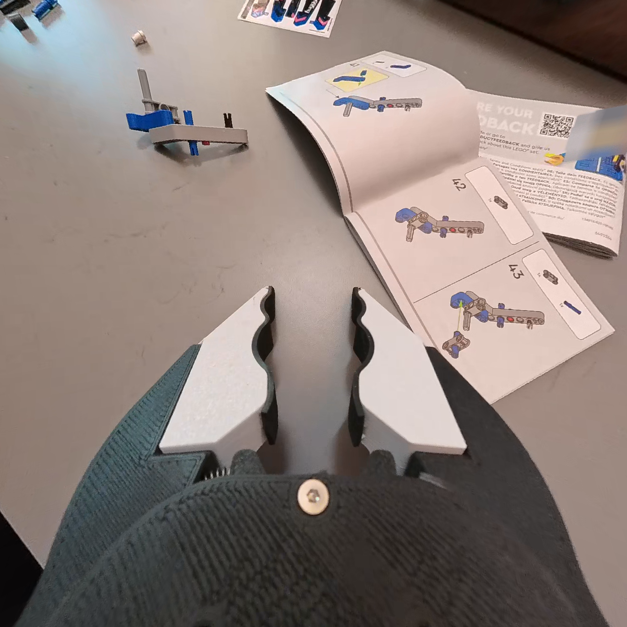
Judging by eye, the open paper booklet at (441, 190) is 16.8 centimetres from the camera.
The spot at (242, 28) lies at roughly 21.6 centimetres from the camera.
The spot at (436, 255) sits 15.9 centimetres from the camera.
Judging by eye, the spot at (452, 114) is 16.3 centimetres from the camera.
In this image, the depth of the spot at (21, 587) is roughly 11.7 centimetres.
The distance from the camera to the spot at (321, 132) is 15.7 centimetres.
Judging by eye, the spot at (346, 375) is 14.3 centimetres from the camera.
